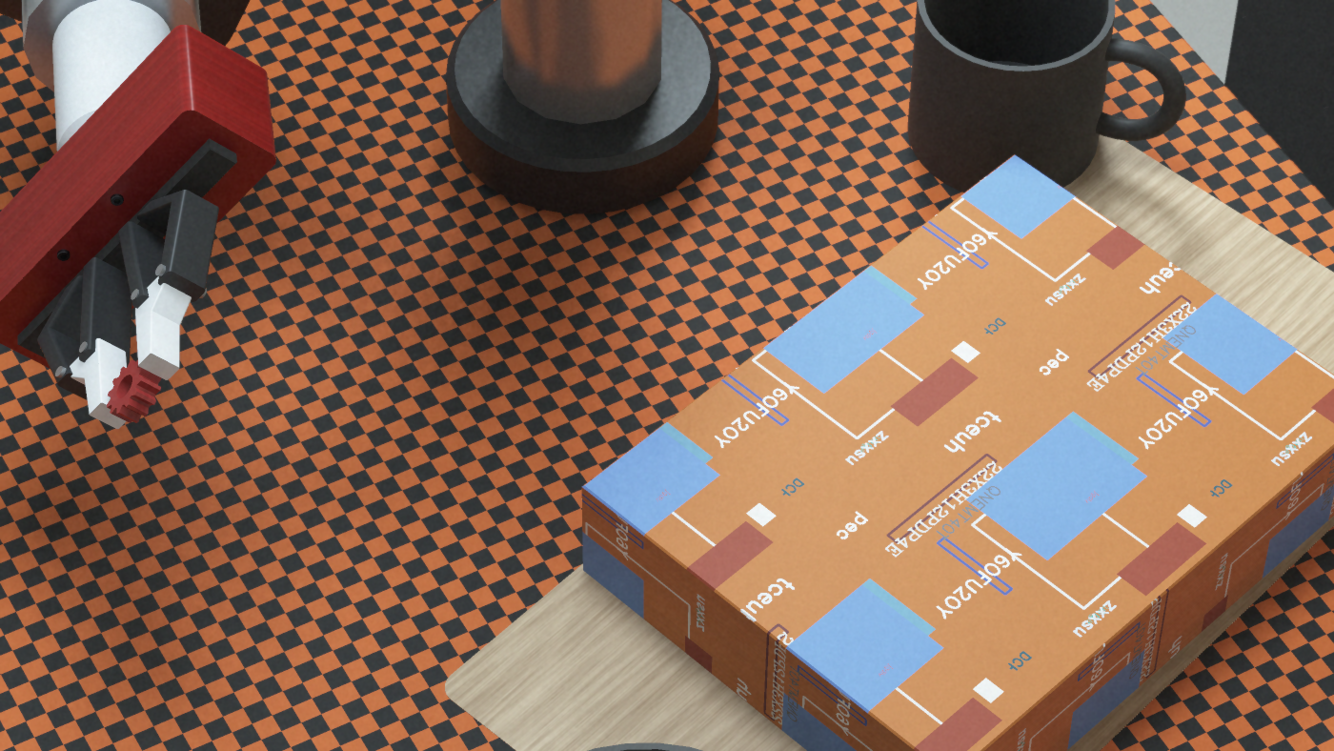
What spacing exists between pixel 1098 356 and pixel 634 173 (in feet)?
0.77

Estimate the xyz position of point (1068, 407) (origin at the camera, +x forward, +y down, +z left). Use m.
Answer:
(1.614, 0.013, -0.163)

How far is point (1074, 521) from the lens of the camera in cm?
157.5

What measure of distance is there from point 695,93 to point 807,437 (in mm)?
220

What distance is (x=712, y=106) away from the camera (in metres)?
1.76

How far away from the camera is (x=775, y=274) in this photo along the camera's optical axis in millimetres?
1735

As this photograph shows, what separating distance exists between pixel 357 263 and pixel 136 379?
0.969 ft

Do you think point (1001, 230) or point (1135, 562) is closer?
point (1135, 562)

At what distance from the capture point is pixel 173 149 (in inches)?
58.66

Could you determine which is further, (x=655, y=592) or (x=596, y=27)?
(x=596, y=27)

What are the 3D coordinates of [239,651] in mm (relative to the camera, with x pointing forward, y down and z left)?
(1601, 111, 172)

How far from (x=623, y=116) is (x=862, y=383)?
0.20m

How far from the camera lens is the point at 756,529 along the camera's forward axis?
1.57 metres

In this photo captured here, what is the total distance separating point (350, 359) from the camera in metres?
1.70

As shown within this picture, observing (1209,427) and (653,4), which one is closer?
(1209,427)

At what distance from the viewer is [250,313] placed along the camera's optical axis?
171.9 cm

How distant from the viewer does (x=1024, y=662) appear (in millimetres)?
1530
